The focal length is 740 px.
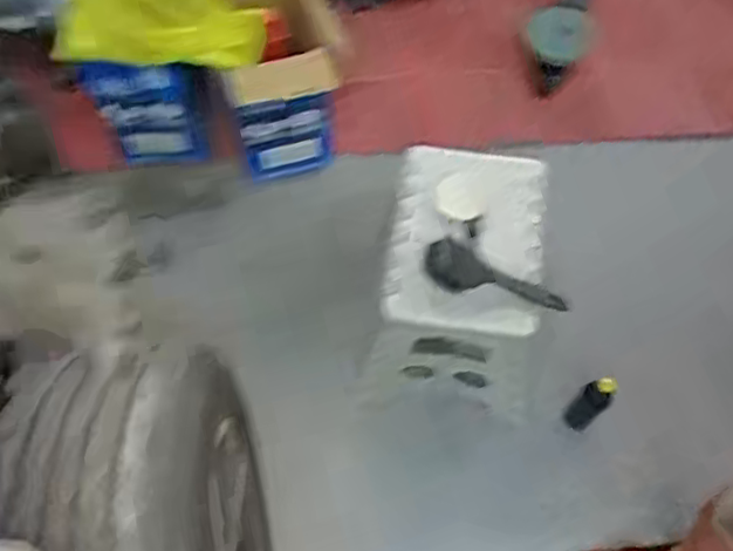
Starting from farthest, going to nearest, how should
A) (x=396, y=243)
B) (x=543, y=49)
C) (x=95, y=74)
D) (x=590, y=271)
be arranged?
(x=543, y=49) → (x=590, y=271) → (x=95, y=74) → (x=396, y=243)

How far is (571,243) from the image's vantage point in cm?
137.3

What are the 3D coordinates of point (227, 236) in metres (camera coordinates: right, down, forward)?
(-0.286, -0.081, 1.534)

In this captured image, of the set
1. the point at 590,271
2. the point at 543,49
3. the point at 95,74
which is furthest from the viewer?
the point at 543,49

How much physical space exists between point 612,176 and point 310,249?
2.202 feet

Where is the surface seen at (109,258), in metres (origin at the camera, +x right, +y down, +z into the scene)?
(-0.186, -0.012, 0.539)

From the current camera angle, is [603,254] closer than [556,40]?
Yes

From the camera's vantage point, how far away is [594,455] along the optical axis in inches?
58.64

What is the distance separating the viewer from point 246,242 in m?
1.57

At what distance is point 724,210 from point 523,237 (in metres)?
0.62

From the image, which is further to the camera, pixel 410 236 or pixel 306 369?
pixel 306 369

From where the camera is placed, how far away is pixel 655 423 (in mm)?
1493

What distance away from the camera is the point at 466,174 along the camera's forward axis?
1.13 meters

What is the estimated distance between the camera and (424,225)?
44.45 inches

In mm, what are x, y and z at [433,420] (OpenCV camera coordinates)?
(128, 275, 1413)

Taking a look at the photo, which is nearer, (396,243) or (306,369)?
(396,243)

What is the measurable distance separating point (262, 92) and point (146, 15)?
0.22 meters

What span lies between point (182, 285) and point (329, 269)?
359 mm

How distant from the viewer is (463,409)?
1.42m

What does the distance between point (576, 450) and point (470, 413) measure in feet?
0.80

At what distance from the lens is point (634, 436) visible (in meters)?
1.49

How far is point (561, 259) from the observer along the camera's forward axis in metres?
1.37

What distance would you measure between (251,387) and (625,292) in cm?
73.2
